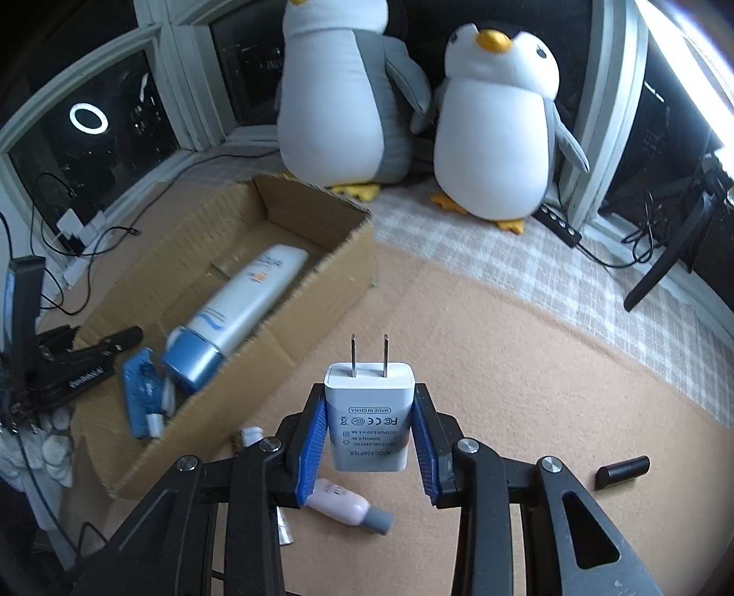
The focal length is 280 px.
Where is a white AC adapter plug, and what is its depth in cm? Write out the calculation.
Position in the image: (369, 413)
Endpoints: (324, 403), (413, 403)
Apparent size = 413 - 324 = 89 px
Real size ≈ 3.3 cm
Distance = focal length * real size / apparent size = 280 * 3.3 / 89 = 10.4 cm
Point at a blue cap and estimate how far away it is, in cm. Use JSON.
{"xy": [194, 361], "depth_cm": 15.4}
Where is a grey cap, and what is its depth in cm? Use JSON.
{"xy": [378, 521], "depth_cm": 12.9}
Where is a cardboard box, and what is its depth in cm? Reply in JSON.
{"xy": [316, 202], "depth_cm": 22.0}
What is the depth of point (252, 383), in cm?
15.8
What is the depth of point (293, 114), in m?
0.25
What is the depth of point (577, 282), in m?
0.22
